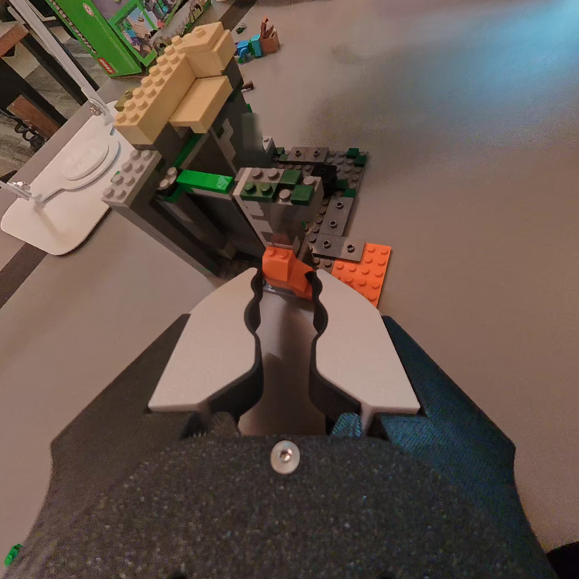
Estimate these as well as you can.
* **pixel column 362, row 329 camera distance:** 87 millimetres
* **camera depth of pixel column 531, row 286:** 129 millimetres
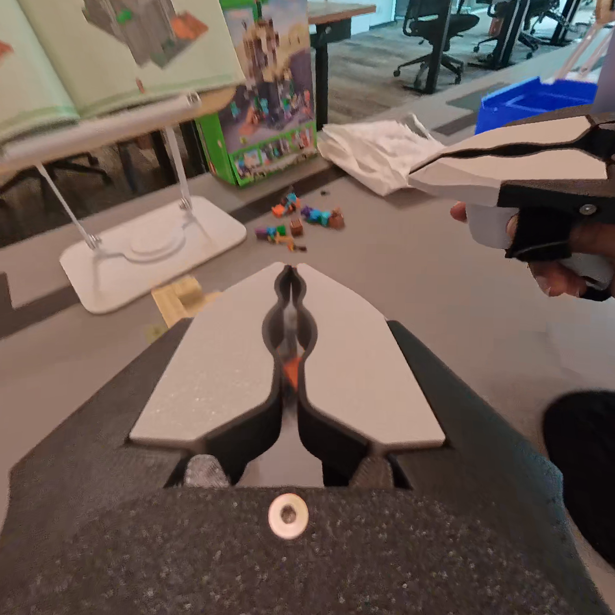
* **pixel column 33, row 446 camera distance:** 274 millimetres
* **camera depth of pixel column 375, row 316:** 98 millimetres
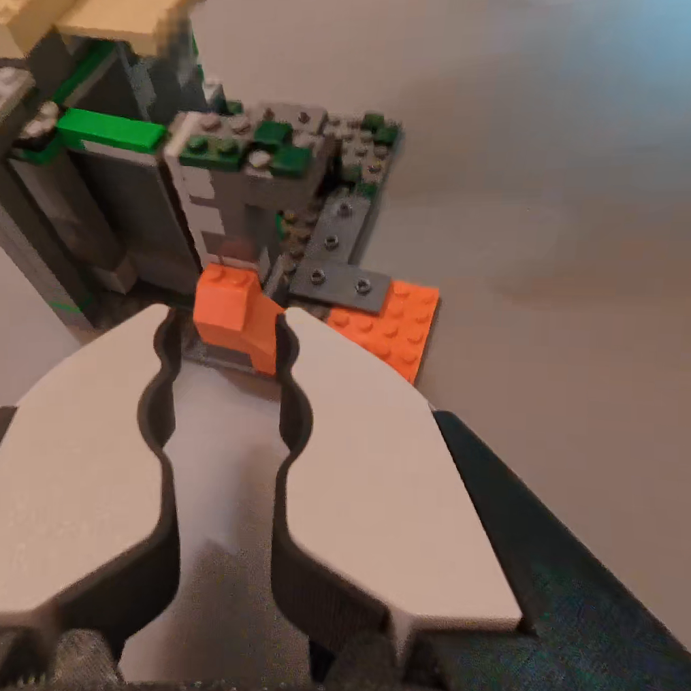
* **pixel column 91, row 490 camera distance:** 71 millimetres
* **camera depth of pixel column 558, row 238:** 210 millimetres
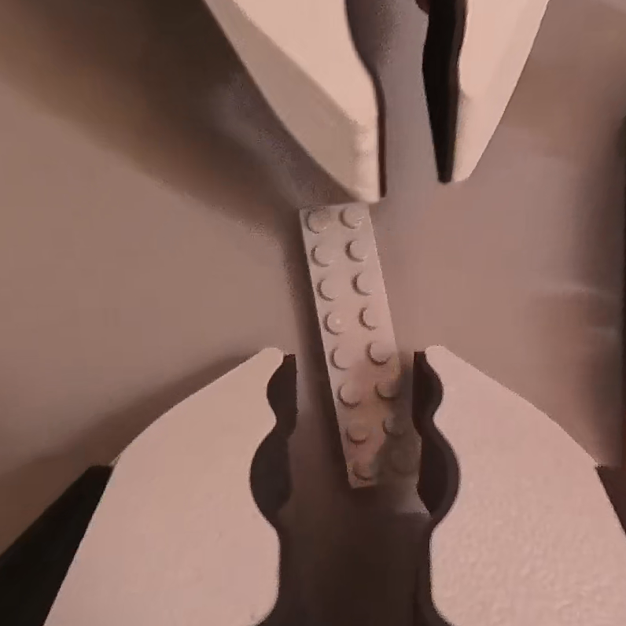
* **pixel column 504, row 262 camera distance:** 157 millimetres
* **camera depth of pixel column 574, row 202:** 163 millimetres
